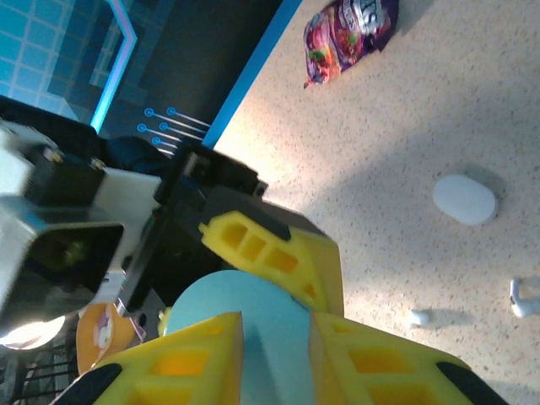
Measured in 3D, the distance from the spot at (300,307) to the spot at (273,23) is six hundred forty millimetres.
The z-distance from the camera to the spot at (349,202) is four hundred thirty-nine millimetres.
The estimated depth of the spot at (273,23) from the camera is six hundred twenty-five millimetres.
